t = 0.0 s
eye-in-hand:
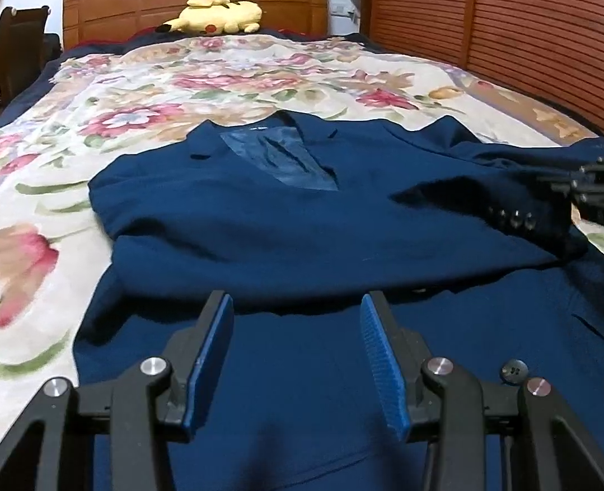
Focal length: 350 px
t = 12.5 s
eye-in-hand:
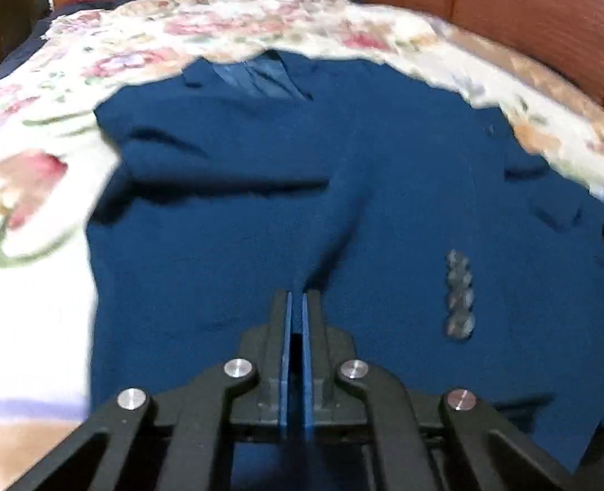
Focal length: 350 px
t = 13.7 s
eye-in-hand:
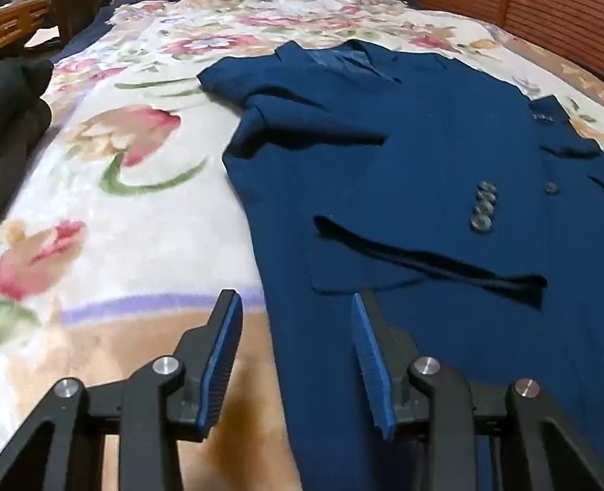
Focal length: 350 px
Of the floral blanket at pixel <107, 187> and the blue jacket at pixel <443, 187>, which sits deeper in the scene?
The floral blanket
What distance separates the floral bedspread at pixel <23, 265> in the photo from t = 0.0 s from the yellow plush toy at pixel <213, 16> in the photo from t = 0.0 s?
Around 58.7 inches
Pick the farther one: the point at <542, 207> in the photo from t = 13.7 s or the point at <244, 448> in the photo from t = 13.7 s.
The point at <542, 207> in the photo from t = 13.7 s
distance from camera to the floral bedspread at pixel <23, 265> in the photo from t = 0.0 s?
Around 9.7 inches
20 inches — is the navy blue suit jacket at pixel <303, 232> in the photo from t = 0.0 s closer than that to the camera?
Yes
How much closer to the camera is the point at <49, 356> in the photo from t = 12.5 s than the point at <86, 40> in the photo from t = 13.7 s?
25.1 inches
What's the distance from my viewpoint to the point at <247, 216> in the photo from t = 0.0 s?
Around 11.0 inches
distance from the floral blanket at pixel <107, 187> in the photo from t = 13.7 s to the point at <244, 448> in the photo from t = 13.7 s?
Around 9.4 inches
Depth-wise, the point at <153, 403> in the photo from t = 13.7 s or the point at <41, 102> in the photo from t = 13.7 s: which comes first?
The point at <153, 403> in the photo from t = 13.7 s
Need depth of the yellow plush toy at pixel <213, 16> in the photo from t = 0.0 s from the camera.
Around 50.4 inches
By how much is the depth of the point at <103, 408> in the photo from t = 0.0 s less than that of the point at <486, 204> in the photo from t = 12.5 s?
7.3 inches
